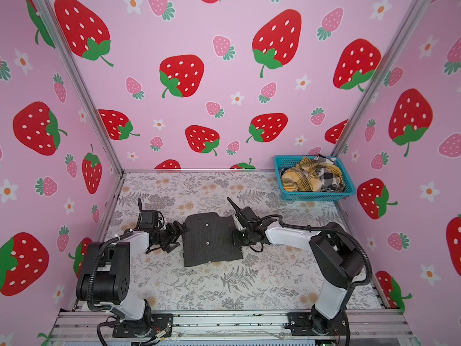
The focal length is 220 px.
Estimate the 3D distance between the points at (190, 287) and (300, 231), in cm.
49.2
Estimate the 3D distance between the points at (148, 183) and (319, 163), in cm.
90.5
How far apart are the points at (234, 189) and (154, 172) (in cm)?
46.9
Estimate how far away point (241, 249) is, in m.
0.924
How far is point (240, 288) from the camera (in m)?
0.835
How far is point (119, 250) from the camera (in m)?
0.492
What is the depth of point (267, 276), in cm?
86.3
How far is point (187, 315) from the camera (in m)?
0.788
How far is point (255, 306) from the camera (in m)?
0.796
